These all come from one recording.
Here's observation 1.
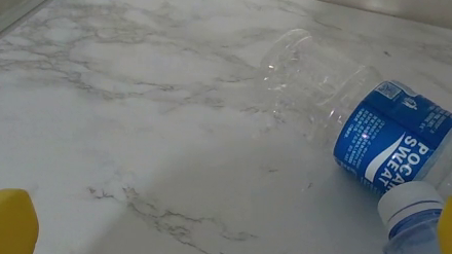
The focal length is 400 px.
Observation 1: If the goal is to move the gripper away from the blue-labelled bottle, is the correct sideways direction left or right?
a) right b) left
b
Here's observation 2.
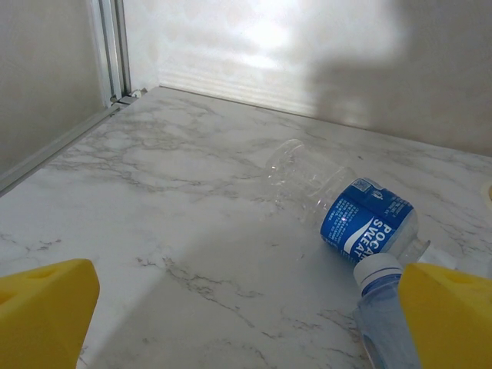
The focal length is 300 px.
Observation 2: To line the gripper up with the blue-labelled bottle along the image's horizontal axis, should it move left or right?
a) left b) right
b
